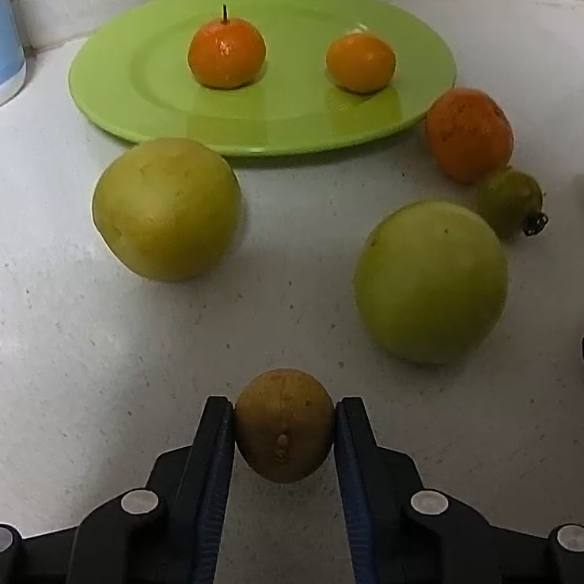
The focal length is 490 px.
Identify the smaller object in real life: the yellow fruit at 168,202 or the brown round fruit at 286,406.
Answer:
brown round fruit
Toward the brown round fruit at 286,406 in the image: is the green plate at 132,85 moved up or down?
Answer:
down
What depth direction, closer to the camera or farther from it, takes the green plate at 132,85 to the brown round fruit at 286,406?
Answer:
closer
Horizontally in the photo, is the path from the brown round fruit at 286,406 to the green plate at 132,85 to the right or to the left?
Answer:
left
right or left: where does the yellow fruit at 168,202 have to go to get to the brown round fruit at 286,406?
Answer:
right
